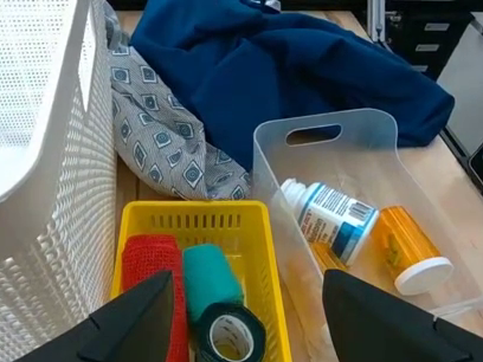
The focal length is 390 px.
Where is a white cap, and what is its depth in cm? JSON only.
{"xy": [424, 277], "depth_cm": 31.5}
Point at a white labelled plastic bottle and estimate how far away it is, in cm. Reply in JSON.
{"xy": [332, 221], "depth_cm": 32.0}
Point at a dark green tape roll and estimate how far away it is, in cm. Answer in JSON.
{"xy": [227, 344], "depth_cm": 25.7}
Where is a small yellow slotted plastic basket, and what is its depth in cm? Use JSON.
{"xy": [275, 310], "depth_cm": 25.8}
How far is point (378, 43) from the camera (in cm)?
63.7
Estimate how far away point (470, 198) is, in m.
0.42
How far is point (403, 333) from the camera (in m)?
0.07
